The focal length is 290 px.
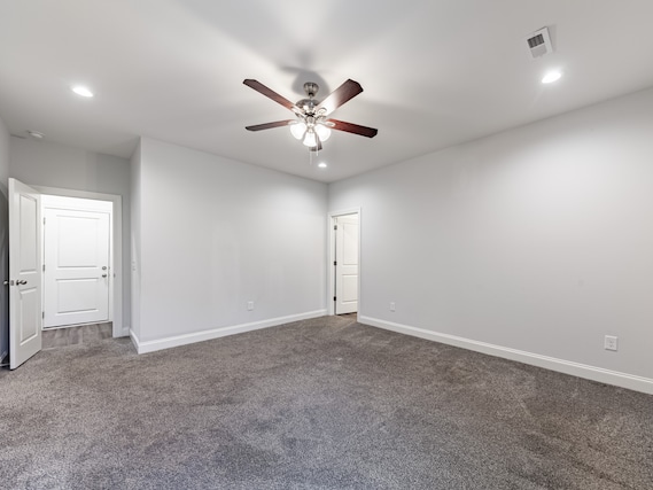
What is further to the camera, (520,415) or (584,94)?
(584,94)

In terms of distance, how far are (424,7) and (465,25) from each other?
0.33 meters

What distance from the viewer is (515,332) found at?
317cm

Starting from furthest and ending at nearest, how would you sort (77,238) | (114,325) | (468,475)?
(77,238)
(114,325)
(468,475)

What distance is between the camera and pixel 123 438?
77.4 inches

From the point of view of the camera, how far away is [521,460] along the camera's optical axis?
1.65 m

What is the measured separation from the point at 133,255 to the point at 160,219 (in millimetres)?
694

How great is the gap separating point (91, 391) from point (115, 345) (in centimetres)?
148

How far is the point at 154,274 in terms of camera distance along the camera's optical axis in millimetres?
3730

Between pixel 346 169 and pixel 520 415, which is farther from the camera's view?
pixel 346 169

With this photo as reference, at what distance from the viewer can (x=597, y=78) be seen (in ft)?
7.45

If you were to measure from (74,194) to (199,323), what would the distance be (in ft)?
7.93

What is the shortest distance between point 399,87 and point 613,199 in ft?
7.27

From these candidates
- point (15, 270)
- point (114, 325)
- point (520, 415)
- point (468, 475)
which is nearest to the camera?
point (468, 475)

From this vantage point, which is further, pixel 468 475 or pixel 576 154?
pixel 576 154

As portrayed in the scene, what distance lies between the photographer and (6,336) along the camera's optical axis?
11.4 feet

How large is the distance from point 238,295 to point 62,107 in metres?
2.85

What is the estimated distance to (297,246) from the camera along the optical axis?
522 centimetres

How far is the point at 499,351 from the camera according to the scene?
3282mm

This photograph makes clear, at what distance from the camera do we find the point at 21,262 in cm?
336

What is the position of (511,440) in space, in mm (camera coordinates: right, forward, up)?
(1197, 1829, -1260)

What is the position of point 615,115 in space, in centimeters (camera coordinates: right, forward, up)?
(266, 255, 119)

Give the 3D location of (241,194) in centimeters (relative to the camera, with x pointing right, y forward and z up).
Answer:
(-128, 455, 77)
